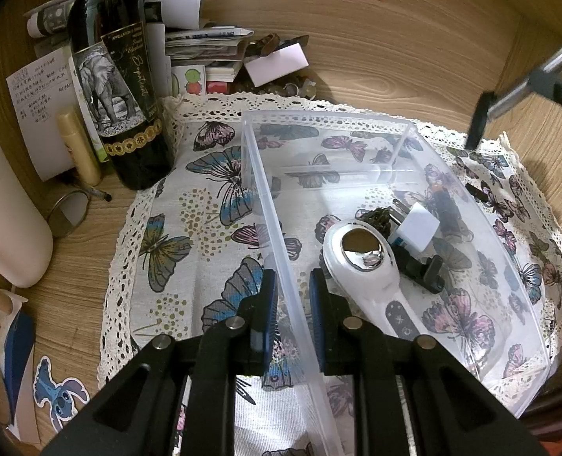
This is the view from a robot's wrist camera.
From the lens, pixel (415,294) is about 6.8 in away.
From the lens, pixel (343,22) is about 9.6 in away.
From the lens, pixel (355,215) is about 8.4 in away.
